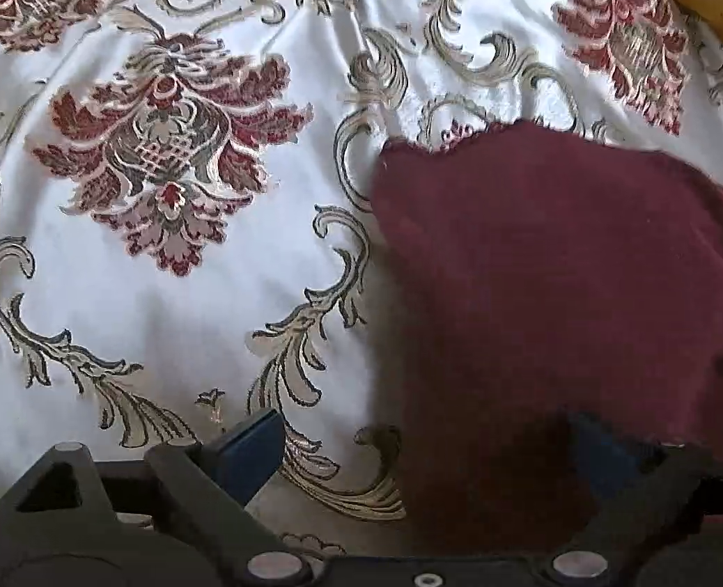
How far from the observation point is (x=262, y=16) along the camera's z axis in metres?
0.37

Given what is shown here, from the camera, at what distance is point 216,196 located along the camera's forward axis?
0.955 feet

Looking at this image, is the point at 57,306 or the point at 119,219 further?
the point at 119,219

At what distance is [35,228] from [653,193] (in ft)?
1.11

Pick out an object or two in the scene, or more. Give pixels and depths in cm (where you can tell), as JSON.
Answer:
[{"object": "small maroon cloth", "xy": [562, 263]}, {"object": "white satin bedspread", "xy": [96, 255], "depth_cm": 25.3}]

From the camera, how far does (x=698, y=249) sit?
22.5 centimetres

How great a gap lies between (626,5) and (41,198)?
480 millimetres

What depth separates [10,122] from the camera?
11.10 inches

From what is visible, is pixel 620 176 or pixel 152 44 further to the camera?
pixel 152 44

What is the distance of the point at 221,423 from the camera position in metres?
0.22

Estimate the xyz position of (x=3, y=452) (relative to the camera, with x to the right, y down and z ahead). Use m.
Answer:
(-0.159, 0.068, 0.182)

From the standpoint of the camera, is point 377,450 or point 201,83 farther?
point 201,83

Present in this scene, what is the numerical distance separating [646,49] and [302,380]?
0.40m

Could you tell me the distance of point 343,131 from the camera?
12.51 inches

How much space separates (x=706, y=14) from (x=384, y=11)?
0.35m

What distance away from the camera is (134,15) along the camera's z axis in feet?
1.15

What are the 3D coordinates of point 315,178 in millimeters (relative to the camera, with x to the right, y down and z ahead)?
(-29, -69, 309)

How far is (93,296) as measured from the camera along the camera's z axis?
0.24 meters
